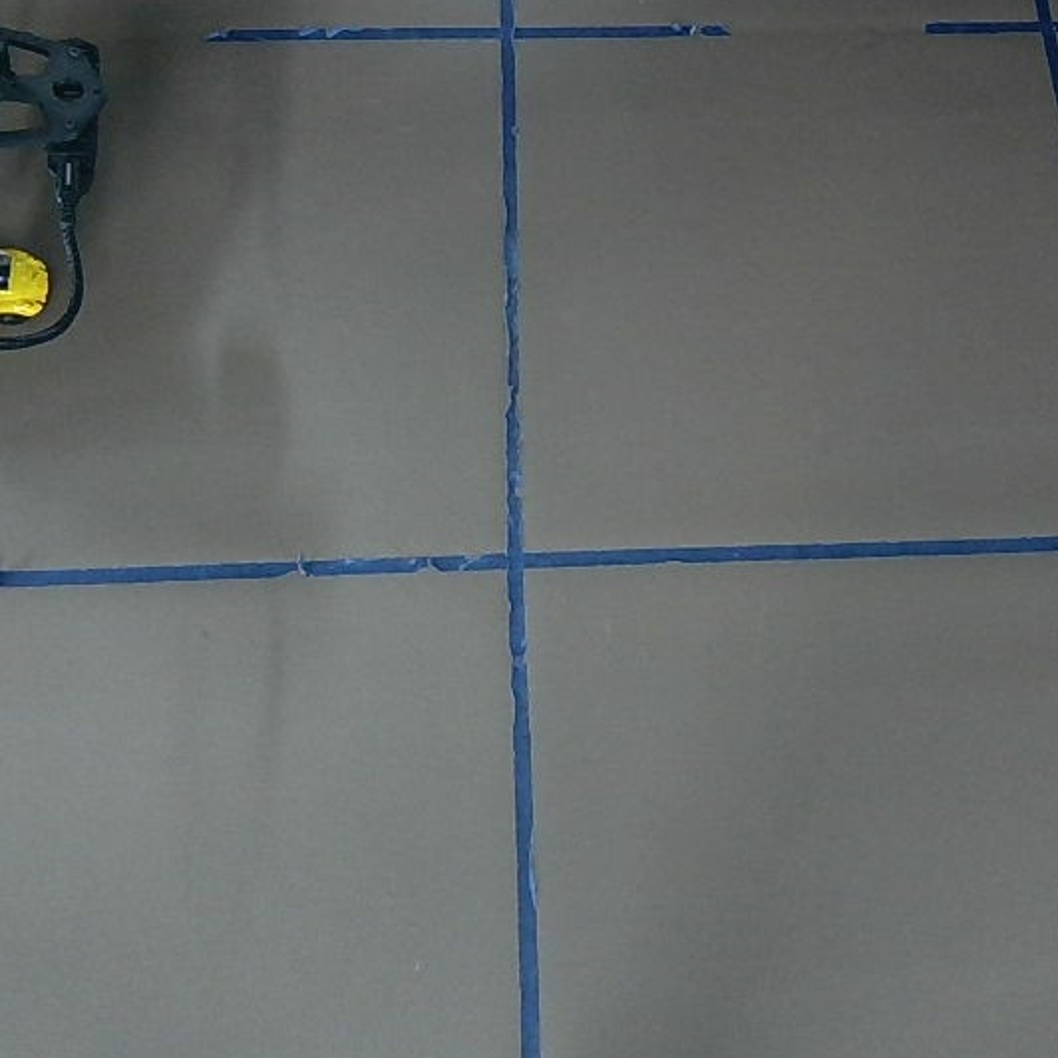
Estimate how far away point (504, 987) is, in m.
0.732
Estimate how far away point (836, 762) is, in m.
0.791
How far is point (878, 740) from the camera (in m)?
0.799
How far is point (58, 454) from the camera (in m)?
0.852
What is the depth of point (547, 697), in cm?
80.1
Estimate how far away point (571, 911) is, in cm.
75.0
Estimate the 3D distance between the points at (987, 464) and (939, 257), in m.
0.150
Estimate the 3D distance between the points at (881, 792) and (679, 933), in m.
0.140
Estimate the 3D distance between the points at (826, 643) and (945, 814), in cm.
11.6
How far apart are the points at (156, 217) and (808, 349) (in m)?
0.444
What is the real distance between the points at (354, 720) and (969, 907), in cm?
36.0
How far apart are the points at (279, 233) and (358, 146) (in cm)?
8.6
